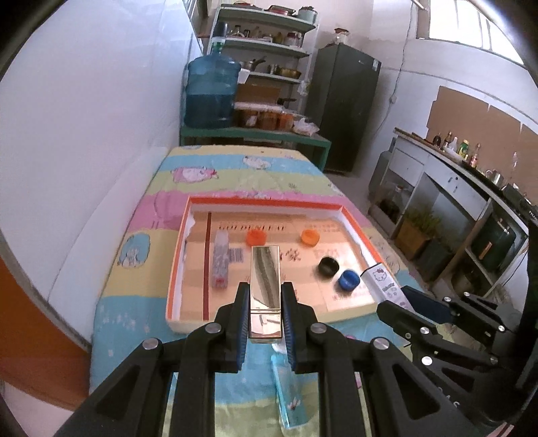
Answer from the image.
Input: Quick check: width of the black cap at pixel (x=329, y=265) in centimeters? Number only.
Output: 3.0
Input: How far away does the blue cap at pixel (x=349, y=279) sit from the point where this was shot in centimeters? Number only.
Output: 27.7
Input: The orange-rimmed tray or the dark fridge: which one is farther away from the camera?
Output: dark fridge
Input: Which is farther away in this picture, the black cap at pixel (x=329, y=265) or the light blue box at pixel (x=290, y=390)?
Output: black cap
